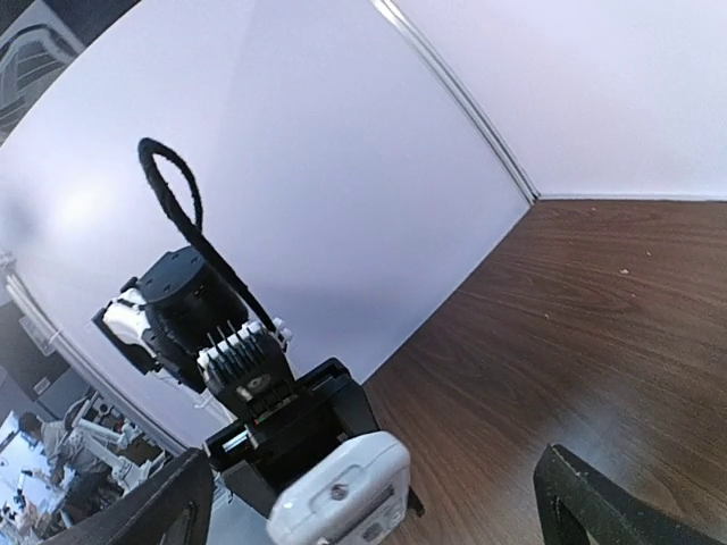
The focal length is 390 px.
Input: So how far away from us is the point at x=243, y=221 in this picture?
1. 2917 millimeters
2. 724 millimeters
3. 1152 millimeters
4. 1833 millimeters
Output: 2
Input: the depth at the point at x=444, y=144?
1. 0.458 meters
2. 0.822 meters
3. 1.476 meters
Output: 2
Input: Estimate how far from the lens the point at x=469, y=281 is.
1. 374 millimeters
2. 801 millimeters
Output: 2
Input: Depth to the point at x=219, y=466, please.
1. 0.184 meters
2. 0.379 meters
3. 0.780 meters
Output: 1
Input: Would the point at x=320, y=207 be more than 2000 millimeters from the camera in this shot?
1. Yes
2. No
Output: 2
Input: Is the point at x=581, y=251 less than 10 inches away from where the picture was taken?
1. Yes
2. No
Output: 2
